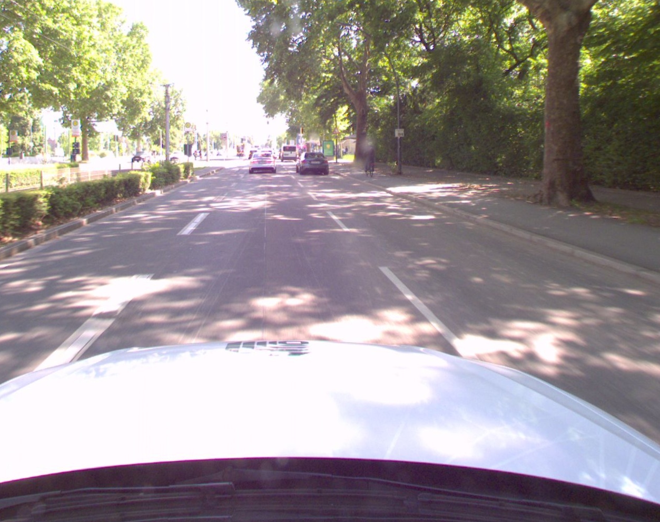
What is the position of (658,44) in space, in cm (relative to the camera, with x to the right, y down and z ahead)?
(743, -491, 1202)

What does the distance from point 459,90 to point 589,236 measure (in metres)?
17.1

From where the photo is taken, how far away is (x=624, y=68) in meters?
15.0

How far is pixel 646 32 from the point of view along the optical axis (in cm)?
1375

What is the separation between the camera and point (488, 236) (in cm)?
999

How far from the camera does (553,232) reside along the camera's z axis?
9.55m

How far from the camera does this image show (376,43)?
23.4 m

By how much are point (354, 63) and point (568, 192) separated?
29503 mm

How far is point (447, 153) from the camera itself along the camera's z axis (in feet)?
96.4

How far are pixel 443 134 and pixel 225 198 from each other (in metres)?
17.1

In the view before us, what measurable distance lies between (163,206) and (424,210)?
7296 millimetres

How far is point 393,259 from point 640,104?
1151 centimetres

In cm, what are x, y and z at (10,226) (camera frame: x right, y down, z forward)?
(-577, -55, 862)

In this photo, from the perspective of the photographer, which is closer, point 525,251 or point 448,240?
point 525,251

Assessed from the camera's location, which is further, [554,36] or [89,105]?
[89,105]

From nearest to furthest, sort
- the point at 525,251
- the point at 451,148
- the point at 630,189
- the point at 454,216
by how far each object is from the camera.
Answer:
the point at 525,251, the point at 454,216, the point at 630,189, the point at 451,148

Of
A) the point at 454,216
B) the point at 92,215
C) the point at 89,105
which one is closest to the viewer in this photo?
the point at 92,215

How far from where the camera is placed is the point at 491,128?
77.4 feet

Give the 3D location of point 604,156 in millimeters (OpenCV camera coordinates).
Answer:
(8223, -3229, 16509)

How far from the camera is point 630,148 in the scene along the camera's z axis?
51.0 feet

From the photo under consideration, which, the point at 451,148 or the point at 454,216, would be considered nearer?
the point at 454,216

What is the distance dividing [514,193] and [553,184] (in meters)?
3.87

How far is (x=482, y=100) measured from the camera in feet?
77.8
